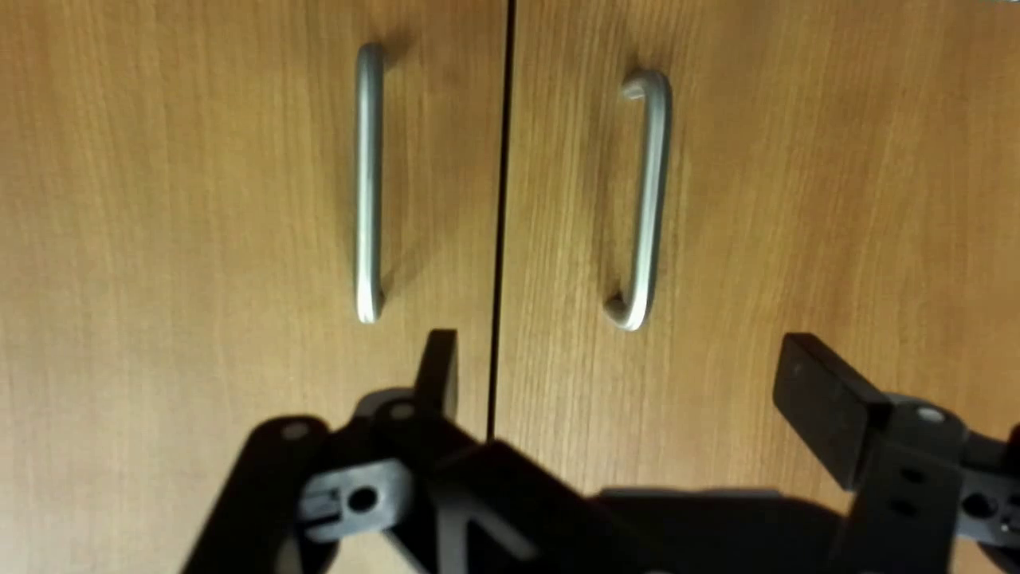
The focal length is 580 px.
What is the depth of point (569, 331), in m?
0.258
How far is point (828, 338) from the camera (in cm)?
27.7
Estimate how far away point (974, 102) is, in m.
0.268
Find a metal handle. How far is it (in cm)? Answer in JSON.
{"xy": [370, 54], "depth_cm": 20.2}
